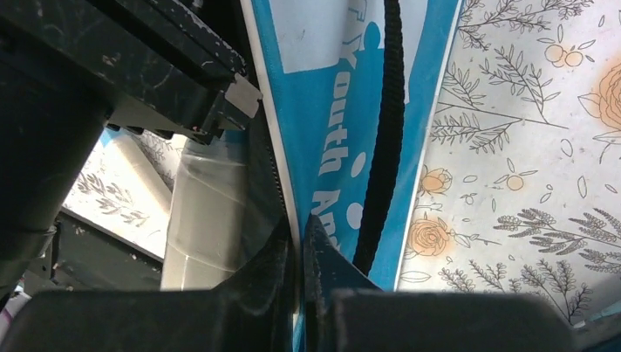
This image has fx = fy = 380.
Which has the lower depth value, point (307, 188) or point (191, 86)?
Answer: point (191, 86)
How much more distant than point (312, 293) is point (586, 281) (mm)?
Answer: approx. 150 mm
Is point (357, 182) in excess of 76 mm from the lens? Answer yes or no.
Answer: yes
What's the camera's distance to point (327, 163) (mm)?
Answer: approx. 141 mm
